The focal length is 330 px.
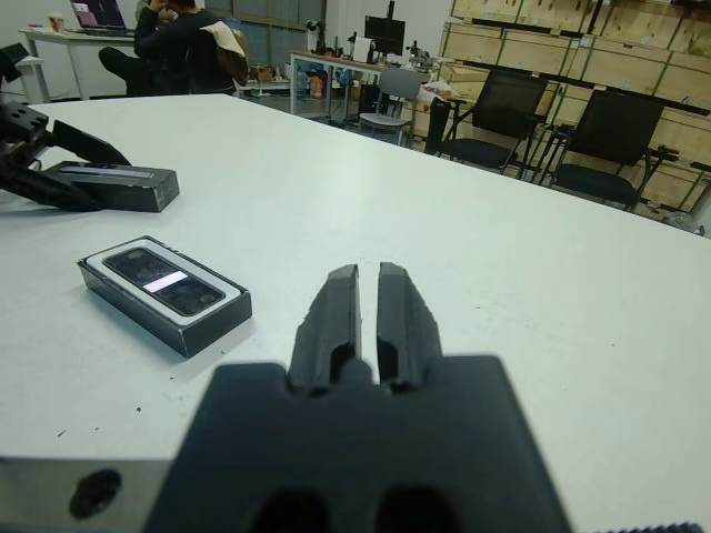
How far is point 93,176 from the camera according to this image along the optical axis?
308 mm

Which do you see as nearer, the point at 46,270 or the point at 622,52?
the point at 46,270

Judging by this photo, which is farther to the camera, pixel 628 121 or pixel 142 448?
pixel 628 121

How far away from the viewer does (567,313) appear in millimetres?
274

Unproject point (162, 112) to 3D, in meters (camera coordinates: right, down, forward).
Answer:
(-0.392, -0.331, 0.628)

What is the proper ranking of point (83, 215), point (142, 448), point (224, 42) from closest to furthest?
point (142, 448) < point (83, 215) < point (224, 42)

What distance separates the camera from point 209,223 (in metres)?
0.32

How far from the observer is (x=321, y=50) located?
3374 mm

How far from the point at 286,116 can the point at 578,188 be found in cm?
178.8

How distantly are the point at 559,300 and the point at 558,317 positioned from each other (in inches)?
1.03

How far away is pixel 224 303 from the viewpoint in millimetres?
199

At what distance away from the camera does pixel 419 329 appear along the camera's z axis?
0.08 metres

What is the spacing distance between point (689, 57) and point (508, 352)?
2546mm

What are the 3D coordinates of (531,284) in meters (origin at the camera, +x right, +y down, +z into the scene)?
(0.152, 0.000, 0.304)

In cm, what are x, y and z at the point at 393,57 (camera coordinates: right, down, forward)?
(27.3, -231.9, 334.4)

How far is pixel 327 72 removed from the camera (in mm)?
3619

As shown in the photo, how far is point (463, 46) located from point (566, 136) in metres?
1.12

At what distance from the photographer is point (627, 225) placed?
18.03 inches

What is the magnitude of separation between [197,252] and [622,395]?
1.081ft

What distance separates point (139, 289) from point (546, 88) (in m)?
2.71

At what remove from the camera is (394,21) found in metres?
3.24

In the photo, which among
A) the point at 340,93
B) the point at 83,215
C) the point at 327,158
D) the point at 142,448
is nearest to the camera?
the point at 142,448

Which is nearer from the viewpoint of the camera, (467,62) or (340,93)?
(467,62)
